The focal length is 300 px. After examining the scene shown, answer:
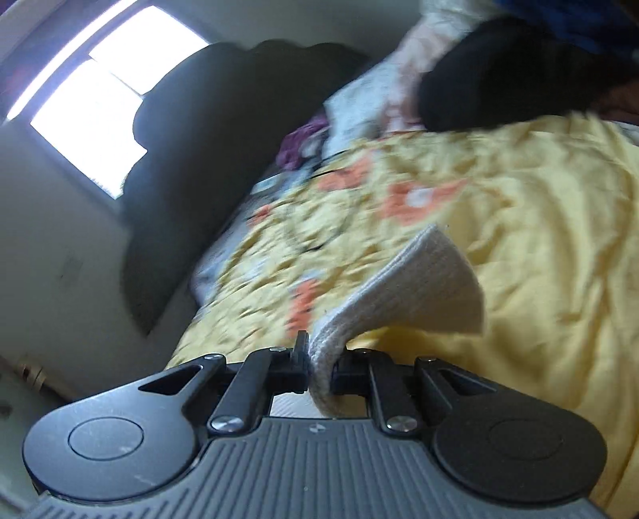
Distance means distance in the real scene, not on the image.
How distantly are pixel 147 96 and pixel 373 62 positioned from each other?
4.761 ft

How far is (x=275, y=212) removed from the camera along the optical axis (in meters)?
0.560

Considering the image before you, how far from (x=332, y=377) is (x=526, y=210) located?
18.7 cm

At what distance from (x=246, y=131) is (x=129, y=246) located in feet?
2.629

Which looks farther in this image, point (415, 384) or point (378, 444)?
point (415, 384)

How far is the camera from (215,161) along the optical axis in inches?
51.95

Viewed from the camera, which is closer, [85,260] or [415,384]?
[415,384]

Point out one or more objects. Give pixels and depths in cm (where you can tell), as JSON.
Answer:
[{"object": "cream knitted sleeve cuff", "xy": [419, 296]}, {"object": "bright window", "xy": [108, 108]}, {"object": "dark scalloped headboard", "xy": [192, 152], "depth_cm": 126.7}, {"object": "yellow bedspread", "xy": [539, 248], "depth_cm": 15.0}, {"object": "blurred dark garment", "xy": [499, 76], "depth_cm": 24.3}, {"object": "purple cloth", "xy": [291, 147], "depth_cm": 96.4}]

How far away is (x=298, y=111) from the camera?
1.472 meters

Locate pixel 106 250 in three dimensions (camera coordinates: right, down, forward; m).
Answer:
(-0.991, -0.078, 1.159)

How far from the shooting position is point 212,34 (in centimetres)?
123.6

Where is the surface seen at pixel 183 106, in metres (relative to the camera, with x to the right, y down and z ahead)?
(-0.651, -0.794, 1.214)

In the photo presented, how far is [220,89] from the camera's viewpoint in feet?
4.198

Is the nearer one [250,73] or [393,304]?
[393,304]

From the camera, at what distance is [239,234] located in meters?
0.859

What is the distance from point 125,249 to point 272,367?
142.5cm

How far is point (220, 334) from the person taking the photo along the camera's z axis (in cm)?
41.1

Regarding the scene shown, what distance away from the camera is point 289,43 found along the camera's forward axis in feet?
4.631
